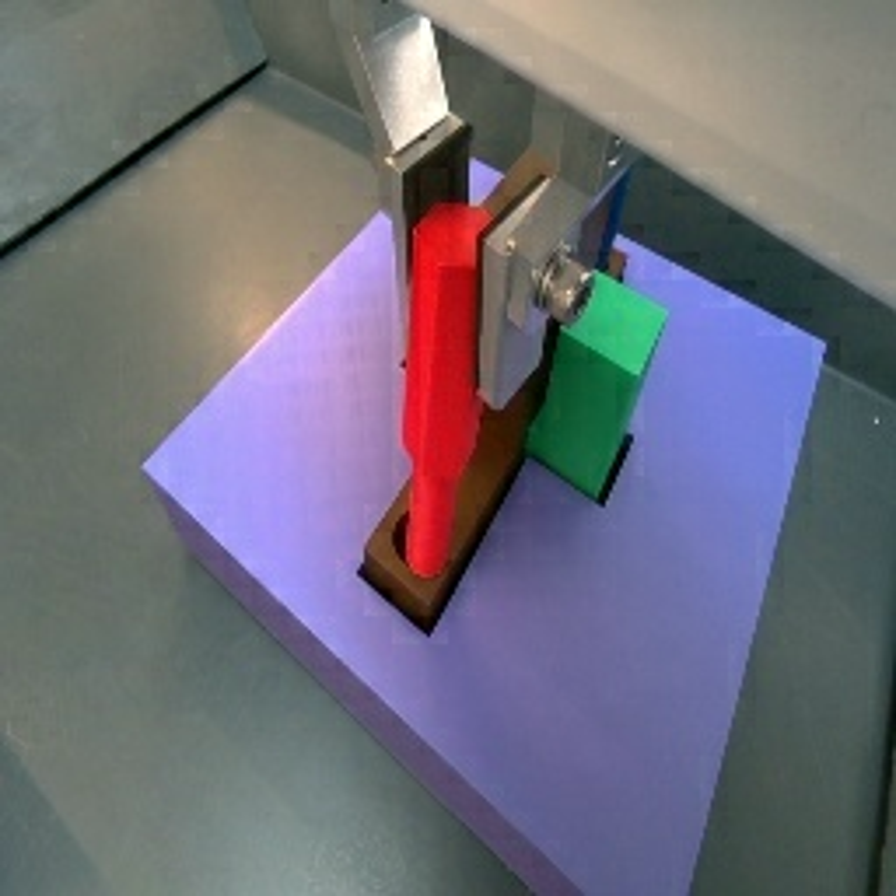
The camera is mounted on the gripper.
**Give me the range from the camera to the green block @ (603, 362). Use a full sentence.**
Seen from the camera, the green block @ (603, 362) lies at a depth of 18.8 cm.

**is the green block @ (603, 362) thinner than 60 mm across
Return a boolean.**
True

